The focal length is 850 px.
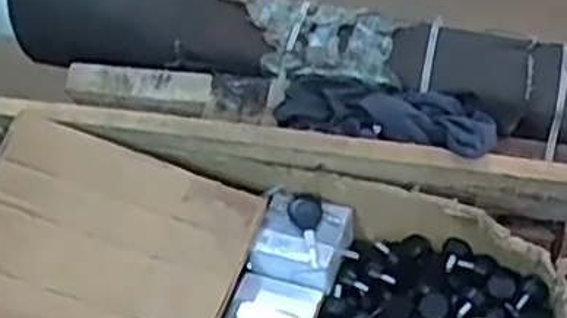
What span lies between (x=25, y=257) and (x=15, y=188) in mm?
76

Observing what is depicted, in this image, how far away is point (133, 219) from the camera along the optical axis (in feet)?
2.759

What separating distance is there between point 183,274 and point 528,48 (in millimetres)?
441

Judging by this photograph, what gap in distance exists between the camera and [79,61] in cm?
104.2

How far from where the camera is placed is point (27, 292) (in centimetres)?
79.7

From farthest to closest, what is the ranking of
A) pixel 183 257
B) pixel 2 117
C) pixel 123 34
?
pixel 123 34, pixel 2 117, pixel 183 257

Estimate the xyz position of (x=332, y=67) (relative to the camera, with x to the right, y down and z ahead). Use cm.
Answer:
(5.3, -9.7, 90.9)

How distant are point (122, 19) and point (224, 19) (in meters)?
0.135

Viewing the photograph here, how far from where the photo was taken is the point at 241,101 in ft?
3.045

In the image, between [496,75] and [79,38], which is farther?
[79,38]

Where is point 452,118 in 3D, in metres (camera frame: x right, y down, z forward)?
(0.170, -0.041, 0.846)

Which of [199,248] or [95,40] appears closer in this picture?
[199,248]

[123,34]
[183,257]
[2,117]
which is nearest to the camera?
[183,257]

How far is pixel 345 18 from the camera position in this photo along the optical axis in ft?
3.166

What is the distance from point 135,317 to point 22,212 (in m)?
0.161

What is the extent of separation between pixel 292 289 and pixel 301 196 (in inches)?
3.81

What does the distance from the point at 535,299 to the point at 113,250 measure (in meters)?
0.403

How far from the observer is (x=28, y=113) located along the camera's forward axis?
2.944 ft

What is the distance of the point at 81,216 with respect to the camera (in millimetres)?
837

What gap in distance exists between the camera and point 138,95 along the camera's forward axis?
996 mm

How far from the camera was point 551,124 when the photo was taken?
0.870 m

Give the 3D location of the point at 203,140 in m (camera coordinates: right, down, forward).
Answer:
(-0.079, -0.018, 0.875)

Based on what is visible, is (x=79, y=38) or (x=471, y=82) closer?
(x=471, y=82)
